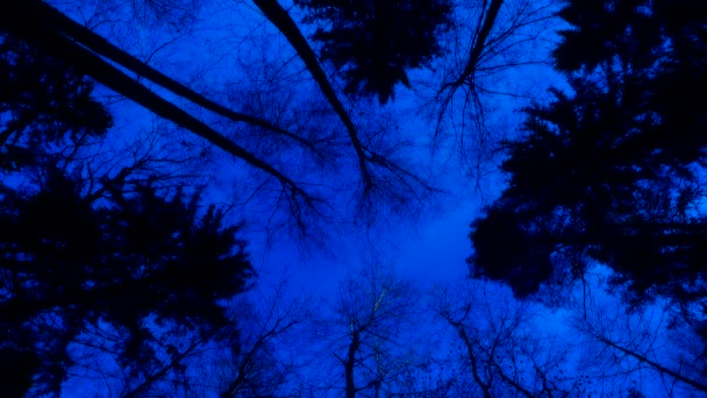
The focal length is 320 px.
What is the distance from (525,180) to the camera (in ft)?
27.5

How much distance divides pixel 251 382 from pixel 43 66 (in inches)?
349

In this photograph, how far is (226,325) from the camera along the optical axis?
8336mm

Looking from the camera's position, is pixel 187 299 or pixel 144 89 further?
pixel 187 299

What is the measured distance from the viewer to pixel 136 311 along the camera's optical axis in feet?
21.9

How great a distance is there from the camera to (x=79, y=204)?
650 cm

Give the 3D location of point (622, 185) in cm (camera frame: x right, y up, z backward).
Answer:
(662, 33, -790)

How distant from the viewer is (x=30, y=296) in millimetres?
5730

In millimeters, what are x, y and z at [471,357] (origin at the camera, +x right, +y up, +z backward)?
(3525, -4740, -9594)

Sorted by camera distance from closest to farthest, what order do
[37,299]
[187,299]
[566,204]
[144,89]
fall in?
[144,89] < [37,299] < [187,299] < [566,204]

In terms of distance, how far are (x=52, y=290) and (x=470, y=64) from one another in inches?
341

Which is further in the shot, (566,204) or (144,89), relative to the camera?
(566,204)

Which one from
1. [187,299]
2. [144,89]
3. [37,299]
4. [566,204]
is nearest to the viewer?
[144,89]

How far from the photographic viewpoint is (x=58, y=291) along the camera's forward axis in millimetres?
6113

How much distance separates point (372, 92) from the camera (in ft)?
28.5

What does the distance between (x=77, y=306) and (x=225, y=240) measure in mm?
2894

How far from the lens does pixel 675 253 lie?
760cm

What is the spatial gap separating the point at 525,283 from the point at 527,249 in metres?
1.09

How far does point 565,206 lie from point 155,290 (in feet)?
34.1

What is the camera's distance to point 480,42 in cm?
494

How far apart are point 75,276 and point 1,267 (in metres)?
1.05

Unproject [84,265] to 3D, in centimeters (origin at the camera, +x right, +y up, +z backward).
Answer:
(-541, -134, -646)

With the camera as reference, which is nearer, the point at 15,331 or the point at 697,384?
the point at 15,331
